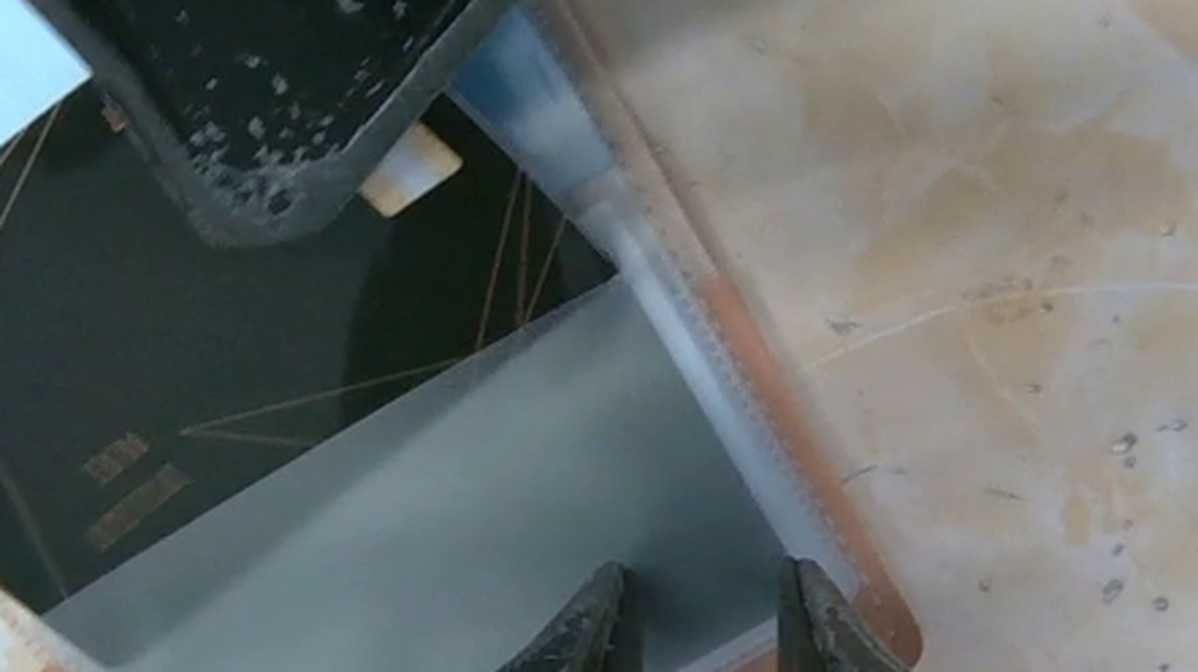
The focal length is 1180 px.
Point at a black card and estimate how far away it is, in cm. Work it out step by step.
Pixel: (66, 372)
Edge pixels: (42, 117), (256, 479)
Apparent size = sqrt((256 - 42)**2 + (479 - 117)**2) = 421 px
Real size ~ 4.8 cm
Depth = focal length * real size / apparent size = 1180 * 4.8 / 421 = 13.5 cm
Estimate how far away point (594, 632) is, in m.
0.115
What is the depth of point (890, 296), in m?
0.151
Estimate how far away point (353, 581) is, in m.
0.151
